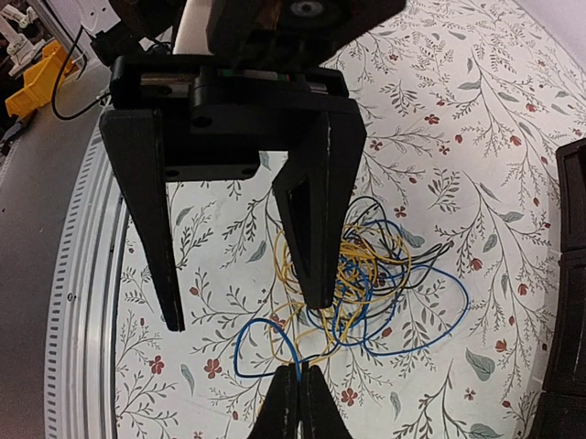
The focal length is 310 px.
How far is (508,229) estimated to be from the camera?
253mm

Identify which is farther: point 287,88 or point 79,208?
point 79,208

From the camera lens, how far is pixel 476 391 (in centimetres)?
20.0

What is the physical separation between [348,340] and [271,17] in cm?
24.0

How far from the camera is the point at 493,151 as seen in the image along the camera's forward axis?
0.292m

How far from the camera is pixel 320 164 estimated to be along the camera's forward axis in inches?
4.92

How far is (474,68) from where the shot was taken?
0.351 m

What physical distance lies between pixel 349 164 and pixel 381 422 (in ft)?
0.692

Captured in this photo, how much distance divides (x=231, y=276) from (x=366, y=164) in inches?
6.99

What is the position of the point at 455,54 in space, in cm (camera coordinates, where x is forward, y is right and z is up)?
(36.9, 23.4, 23.7)

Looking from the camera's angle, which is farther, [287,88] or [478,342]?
[478,342]

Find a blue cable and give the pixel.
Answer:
[263, 320]

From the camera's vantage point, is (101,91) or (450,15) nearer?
(450,15)

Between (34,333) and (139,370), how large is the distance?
0.673 ft

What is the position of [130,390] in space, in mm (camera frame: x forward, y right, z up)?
(256, -168, -178)

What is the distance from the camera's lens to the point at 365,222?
0.945 feet

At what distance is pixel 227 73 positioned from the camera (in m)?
0.108

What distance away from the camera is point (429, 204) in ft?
0.926
